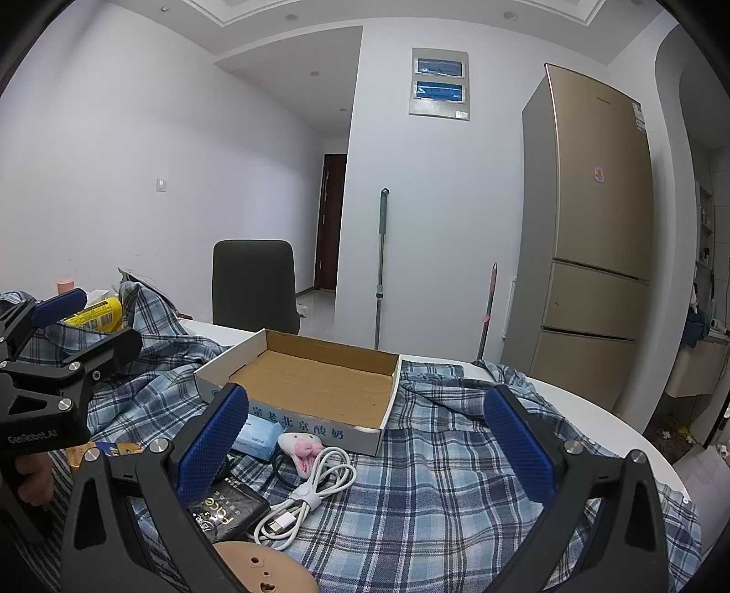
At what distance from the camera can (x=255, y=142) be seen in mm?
2338

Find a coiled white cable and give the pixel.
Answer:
(310, 494)

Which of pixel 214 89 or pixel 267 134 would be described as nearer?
pixel 214 89

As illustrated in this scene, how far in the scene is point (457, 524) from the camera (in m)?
0.176

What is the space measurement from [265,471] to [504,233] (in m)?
1.430

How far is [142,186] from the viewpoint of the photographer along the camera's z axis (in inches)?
50.10

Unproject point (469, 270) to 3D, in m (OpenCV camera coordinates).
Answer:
(0.541, -0.181, 1.362)

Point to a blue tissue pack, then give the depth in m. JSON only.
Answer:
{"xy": [258, 435], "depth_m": 0.240}

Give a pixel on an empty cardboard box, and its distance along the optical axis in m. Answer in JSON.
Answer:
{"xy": [315, 379], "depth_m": 0.406}

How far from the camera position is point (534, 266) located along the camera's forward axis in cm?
101.3

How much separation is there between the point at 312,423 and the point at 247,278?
3.140 ft

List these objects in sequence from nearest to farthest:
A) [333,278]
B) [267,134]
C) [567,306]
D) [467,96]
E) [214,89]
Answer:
[567,306], [467,96], [214,89], [267,134], [333,278]

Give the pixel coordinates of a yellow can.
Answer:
(97,315)

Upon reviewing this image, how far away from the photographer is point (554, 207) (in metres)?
0.800

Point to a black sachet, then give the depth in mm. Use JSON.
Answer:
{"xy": [227, 511], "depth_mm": 150}

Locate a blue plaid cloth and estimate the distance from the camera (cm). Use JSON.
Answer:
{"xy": [435, 494], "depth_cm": 20.9}

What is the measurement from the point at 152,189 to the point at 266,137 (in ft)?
5.131

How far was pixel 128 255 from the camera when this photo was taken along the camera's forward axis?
1308 mm

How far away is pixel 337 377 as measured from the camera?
1.369 ft

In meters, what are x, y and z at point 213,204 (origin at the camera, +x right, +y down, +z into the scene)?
(-1.274, -0.857, 2.028)

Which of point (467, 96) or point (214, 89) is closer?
point (467, 96)

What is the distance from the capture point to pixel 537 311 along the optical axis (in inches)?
37.53

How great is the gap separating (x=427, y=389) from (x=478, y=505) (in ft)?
0.673
